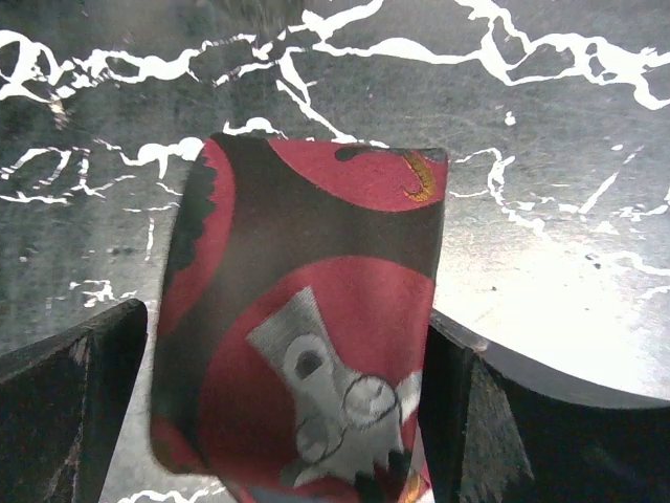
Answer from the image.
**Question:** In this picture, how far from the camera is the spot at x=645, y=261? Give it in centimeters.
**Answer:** It's 17.2 cm away.

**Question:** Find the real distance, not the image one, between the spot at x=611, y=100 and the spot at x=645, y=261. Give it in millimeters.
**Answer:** About 60 mm, straight-line.

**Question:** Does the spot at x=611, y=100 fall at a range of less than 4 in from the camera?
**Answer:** No

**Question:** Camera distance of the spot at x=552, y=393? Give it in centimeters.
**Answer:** 7.3 cm or so.

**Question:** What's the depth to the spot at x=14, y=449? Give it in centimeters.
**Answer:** The camera is 7.4 cm from the spot at x=14, y=449.

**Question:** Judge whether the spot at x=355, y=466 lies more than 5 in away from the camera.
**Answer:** No

